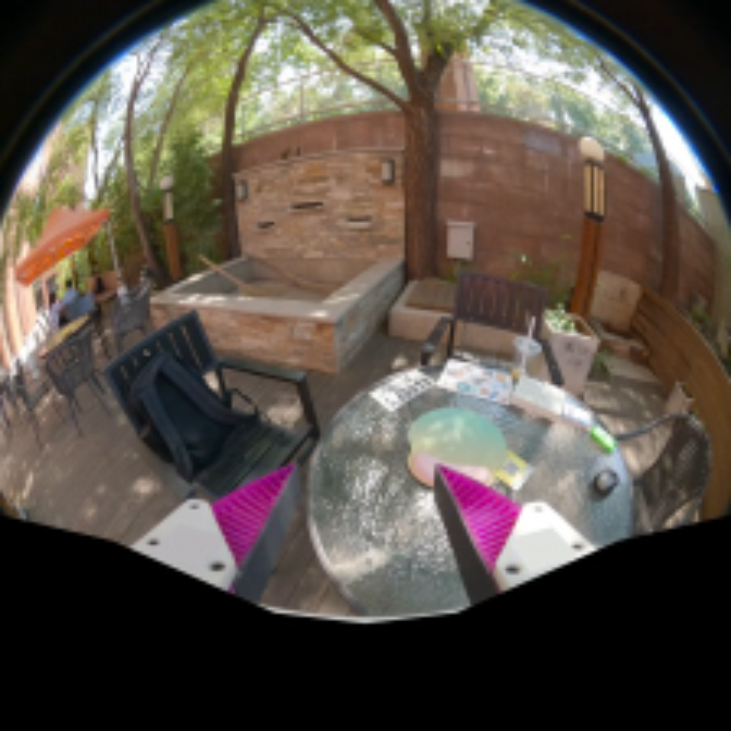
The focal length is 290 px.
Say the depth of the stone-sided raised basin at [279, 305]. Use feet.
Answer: 6.9ft
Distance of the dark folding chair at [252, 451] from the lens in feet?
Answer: 3.2ft
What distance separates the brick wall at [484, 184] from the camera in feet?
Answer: 8.7ft
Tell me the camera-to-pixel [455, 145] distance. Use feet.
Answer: 8.2ft
